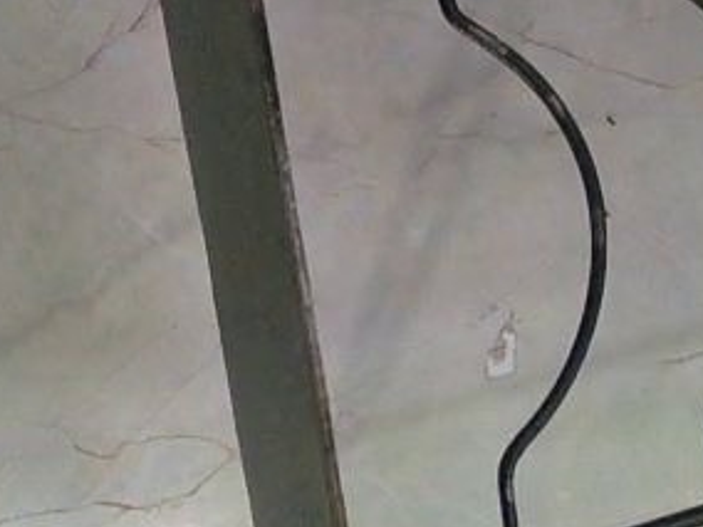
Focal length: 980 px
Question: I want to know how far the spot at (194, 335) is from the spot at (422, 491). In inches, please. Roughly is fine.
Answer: 2 in

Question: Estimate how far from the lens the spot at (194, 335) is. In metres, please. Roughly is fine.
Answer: 0.15 m

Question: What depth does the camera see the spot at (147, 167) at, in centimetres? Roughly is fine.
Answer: 14 cm

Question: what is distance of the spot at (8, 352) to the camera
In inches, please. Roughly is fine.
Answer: 6 in

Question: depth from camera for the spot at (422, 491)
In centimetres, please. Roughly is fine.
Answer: 17 cm

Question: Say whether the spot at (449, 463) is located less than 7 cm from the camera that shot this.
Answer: no

